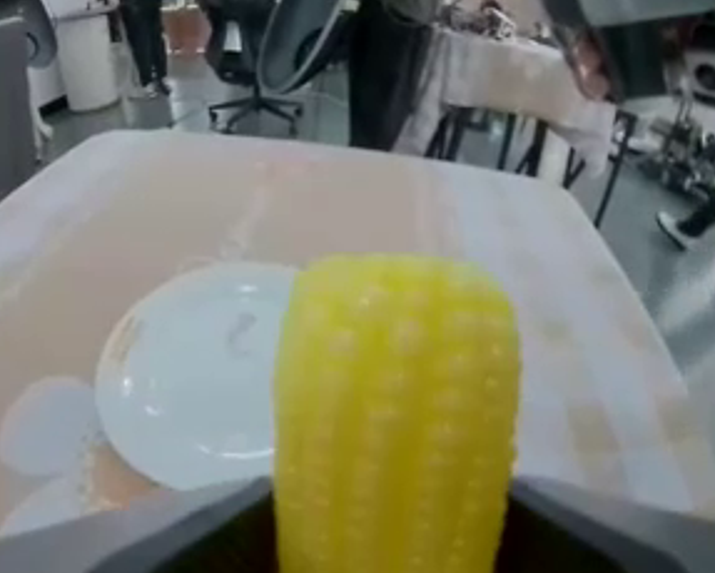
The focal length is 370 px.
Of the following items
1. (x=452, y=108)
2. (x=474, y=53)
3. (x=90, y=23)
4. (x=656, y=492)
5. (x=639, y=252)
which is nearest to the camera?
(x=656, y=492)

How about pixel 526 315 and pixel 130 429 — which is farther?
pixel 526 315

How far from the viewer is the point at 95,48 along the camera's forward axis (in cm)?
231.9

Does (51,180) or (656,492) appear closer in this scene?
(656,492)

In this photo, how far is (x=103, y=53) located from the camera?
7.877 feet

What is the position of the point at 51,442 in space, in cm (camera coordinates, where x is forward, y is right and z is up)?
(15.7, -16.1, -8.0)

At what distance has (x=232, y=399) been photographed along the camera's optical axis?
18.9 centimetres

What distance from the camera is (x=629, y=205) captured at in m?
2.046

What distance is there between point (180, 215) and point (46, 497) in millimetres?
242

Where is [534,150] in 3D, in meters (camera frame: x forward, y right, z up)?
(1.523, 0.786, 0.613)

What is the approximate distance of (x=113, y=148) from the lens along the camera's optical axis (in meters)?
0.409

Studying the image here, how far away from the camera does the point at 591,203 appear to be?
197.6 cm

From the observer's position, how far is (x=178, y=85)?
118.69 inches

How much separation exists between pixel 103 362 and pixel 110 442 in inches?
1.81

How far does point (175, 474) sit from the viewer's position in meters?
0.151

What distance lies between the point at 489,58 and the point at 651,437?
135.7cm

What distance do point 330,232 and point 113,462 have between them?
0.746 ft

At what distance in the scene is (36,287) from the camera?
0.760 feet

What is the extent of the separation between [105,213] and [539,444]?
38.8 cm

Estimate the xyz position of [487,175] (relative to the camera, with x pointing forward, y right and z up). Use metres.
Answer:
(0.429, 0.156, 0.135)

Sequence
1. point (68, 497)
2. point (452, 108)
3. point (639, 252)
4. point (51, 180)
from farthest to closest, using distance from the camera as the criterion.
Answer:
point (639, 252) → point (452, 108) → point (51, 180) → point (68, 497)

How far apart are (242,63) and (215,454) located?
7.315 feet

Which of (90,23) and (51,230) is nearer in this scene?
(51,230)
